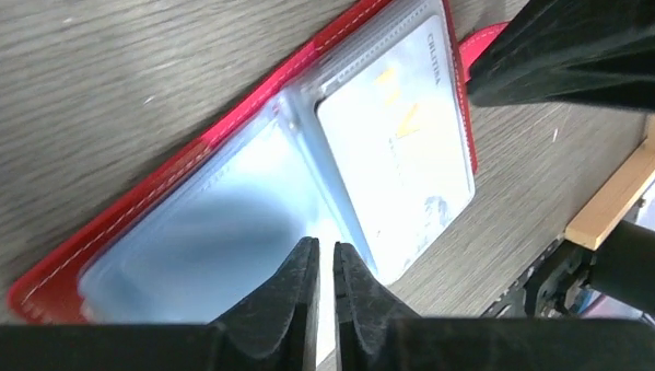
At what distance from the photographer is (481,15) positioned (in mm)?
191

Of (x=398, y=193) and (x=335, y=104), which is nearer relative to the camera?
(x=335, y=104)

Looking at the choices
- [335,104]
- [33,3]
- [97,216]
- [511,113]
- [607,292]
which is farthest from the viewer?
[607,292]

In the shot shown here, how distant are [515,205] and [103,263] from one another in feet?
0.758

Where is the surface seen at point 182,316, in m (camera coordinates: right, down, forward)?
(-0.039, 0.036, 0.128)

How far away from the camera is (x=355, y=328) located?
0.254 feet

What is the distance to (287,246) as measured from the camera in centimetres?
14.6

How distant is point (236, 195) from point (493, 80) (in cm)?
9.0

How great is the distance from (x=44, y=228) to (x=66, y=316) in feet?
0.074

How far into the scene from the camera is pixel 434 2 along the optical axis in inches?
5.80

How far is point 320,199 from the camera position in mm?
150

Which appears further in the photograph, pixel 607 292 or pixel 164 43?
pixel 607 292

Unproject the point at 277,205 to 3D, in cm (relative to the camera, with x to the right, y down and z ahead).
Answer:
(-1.5, 0.6, 14.0)

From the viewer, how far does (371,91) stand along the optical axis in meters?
0.141

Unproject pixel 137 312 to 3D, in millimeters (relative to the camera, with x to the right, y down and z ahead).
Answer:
(-48, 32, 119)

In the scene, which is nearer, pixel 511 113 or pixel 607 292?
pixel 511 113

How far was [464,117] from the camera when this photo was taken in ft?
0.646

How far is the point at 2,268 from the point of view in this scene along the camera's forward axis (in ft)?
0.339

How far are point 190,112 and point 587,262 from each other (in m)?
0.353

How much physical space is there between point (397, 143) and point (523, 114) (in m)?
0.121

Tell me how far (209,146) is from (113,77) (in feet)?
0.094

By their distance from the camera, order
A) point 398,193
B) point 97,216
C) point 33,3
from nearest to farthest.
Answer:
point 33,3 → point 97,216 → point 398,193

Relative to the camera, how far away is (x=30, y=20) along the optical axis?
0.092m
